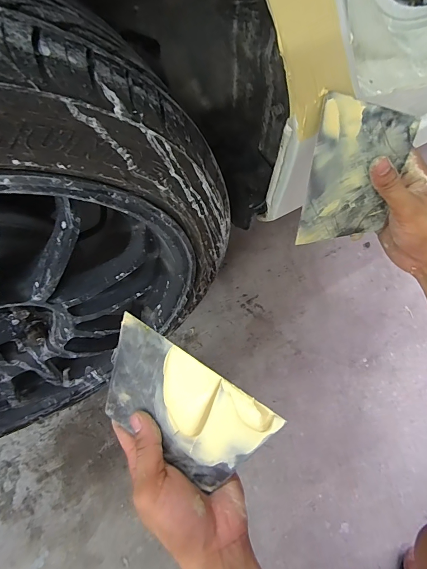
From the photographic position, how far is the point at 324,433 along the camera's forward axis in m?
0.621

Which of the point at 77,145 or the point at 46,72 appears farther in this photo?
the point at 77,145

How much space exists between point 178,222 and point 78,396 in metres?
0.397

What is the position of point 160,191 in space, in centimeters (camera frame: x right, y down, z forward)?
(-4.4, -7.7, 28.5)

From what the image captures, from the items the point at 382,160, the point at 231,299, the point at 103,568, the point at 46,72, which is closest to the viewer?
the point at 46,72

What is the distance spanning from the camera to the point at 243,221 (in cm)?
53.8

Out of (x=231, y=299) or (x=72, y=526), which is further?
(x=231, y=299)

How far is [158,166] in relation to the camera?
0.877 feet

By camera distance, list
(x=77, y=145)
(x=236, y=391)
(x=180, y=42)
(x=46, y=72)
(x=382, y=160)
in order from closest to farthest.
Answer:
1. (x=46, y=72)
2. (x=77, y=145)
3. (x=236, y=391)
4. (x=382, y=160)
5. (x=180, y=42)

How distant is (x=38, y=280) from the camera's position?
0.318m

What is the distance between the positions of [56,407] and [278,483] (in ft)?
1.291

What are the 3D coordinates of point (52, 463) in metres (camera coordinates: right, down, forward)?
(-0.276, 0.307, 0.586)

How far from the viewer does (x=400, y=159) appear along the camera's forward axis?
33.7cm

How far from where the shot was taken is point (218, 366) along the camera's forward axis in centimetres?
65.8

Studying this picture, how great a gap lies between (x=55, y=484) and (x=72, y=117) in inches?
23.46

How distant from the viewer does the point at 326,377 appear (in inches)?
26.14

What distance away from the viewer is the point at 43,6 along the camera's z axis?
0.210m

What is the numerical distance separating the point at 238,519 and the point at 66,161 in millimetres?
287

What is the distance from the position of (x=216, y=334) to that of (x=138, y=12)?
0.521 metres

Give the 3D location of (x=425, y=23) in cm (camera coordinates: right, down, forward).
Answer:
(30.6, -37.7, 49.2)

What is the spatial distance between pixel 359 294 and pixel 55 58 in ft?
2.276

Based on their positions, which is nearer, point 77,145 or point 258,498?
point 77,145

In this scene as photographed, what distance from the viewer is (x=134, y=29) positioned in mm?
426
